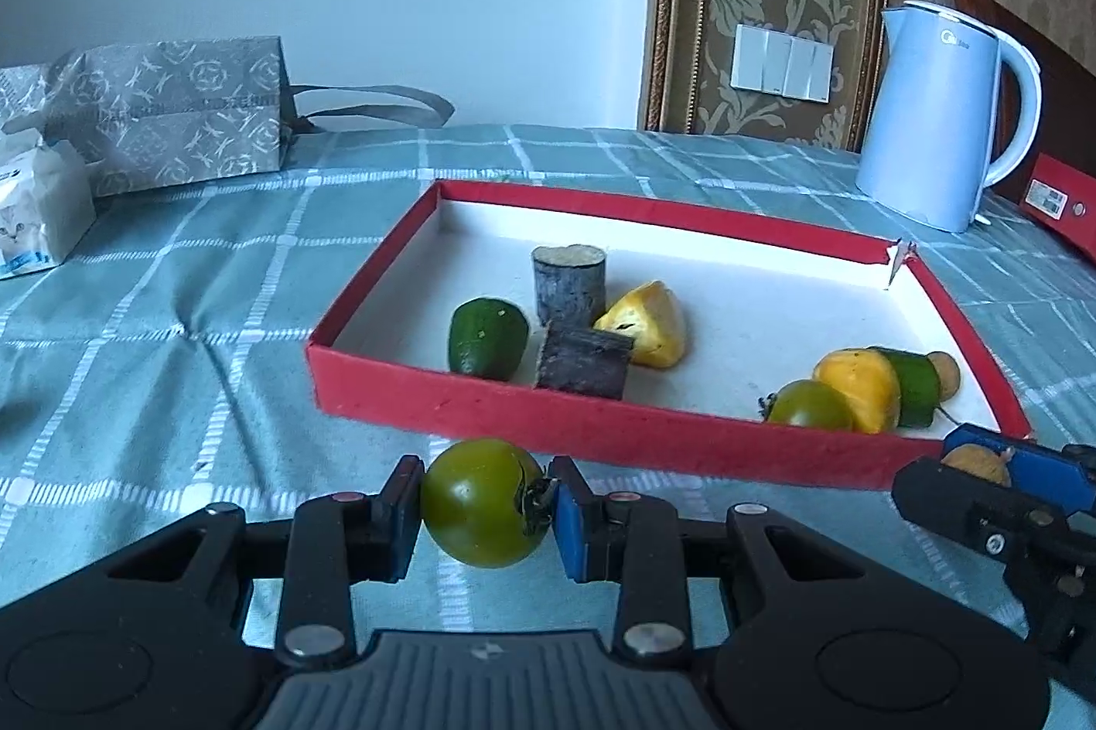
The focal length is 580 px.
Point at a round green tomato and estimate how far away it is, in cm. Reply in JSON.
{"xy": [481, 501], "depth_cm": 12.7}
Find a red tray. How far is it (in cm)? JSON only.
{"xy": [570, 428], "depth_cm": 19.9}
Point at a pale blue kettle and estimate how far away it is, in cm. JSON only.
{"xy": [941, 118], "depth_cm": 42.3}
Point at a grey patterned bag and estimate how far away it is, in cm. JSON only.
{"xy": [183, 110], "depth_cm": 41.7}
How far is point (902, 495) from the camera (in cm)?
12.6
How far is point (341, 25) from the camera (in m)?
0.635
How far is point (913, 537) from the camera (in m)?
0.171
